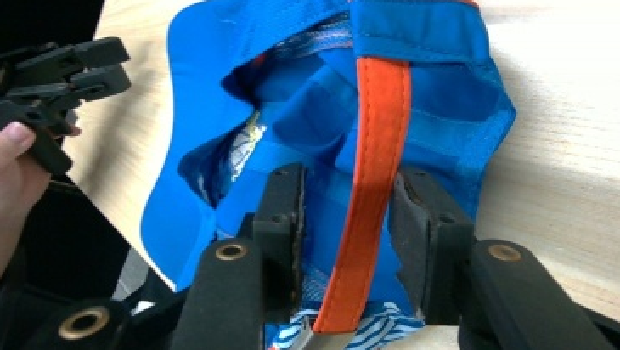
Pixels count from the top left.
What's the depth to point <160, 72>, in mm? Leave out the unit. -> 341
What's the depth to point <569, 38>, in mm? Leave out the unit. -> 121
What's the depth to point <422, 187>, in mm? Leave out the unit. -> 85
What's the depth to point <247, 199>, in mm? Leave out the unit. -> 143
